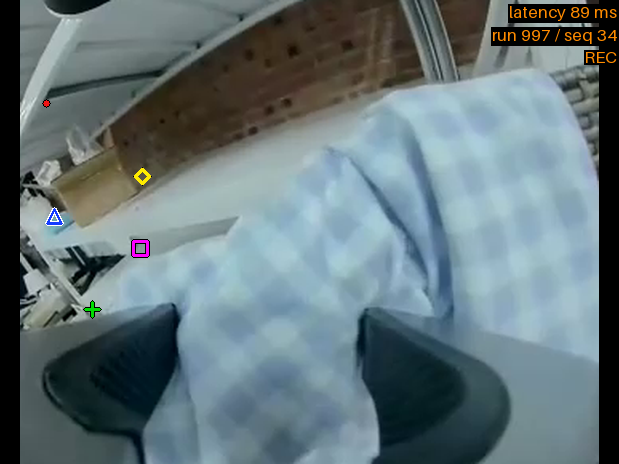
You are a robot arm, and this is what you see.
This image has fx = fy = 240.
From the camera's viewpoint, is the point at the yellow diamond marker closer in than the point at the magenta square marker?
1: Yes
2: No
1
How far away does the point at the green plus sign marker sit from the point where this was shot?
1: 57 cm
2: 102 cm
2
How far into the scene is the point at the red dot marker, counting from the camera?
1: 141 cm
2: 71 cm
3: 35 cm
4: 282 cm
3
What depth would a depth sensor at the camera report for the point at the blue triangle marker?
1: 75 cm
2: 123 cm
1
